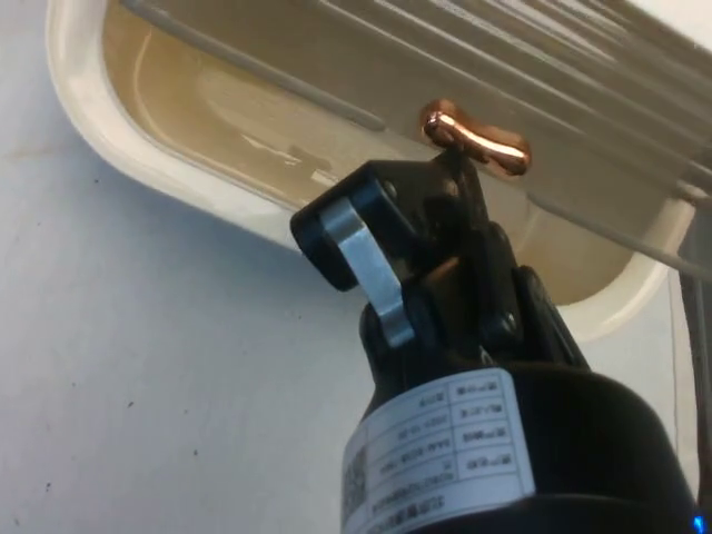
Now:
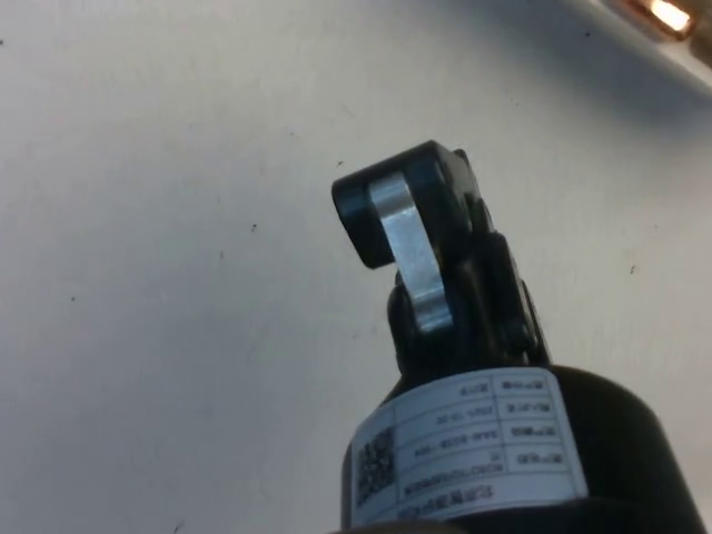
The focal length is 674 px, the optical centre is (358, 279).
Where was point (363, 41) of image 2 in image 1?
[132, 286]
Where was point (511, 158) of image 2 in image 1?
[303, 368]
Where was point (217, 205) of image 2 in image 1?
[3, 469]
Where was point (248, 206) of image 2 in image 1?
[37, 464]
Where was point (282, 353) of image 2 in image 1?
out of view
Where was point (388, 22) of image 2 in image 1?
[155, 266]
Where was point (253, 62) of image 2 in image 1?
[20, 324]
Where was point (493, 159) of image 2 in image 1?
[286, 372]
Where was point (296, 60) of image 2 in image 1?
[66, 314]
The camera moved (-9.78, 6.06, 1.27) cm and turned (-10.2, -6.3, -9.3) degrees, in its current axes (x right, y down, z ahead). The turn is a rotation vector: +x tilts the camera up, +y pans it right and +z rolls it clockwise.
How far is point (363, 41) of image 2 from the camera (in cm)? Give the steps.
In image 1: (132, 286)
Lens distortion: small
Without the rotation = (132, 286) rotated by (10.2, 6.3, 9.3) degrees = (220, 136)
Shift in x = 220 - 363 = -143 px
Pixels from centre = 220 - 358 = -138 px
Depth = (focal length * move right - pixels from centre * move ahead) / shift = (674 * (-9.78) - (-138) * 1.27) / (-143) = (-6591.72 - (-175.26)) / (-143) = -6416.46 / (-143) = 44.9 cm
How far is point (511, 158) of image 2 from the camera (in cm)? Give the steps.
In image 1: (303, 368)
Lens distortion: small
Without the rotation = (303, 368) rotated by (10.2, 6.3, 9.3) degrees = (373, 244)
Shift in x = 373 - 511 = -138 px
Pixels from centre = 373 - 358 = 15 px
Depth = (focal length * move right - pixels from centre * move ahead) / shift = (674 * (-9.78) - 15 * 1.27) / (-138) = (-6591.72 - 19.05) / (-138) = -6610.77 / (-138) = 47.9 cm
